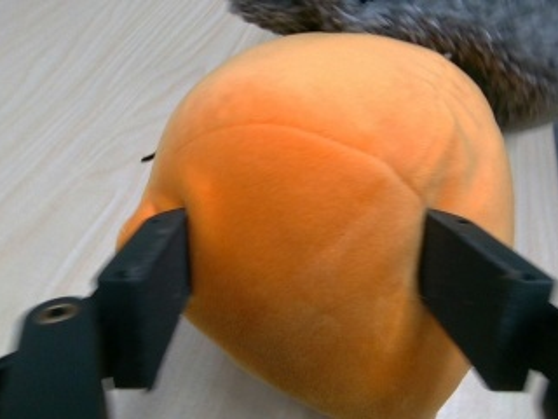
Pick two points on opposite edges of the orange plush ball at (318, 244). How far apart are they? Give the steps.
True size ≈ 9.5 cm
Edge pixels: (262, 375), (405, 44)
Apparent size = sqrt((405 - 262)^2 + (375 - 44)^2) = 361 px
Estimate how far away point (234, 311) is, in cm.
9.0
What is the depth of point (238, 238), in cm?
8.6
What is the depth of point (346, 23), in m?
0.137
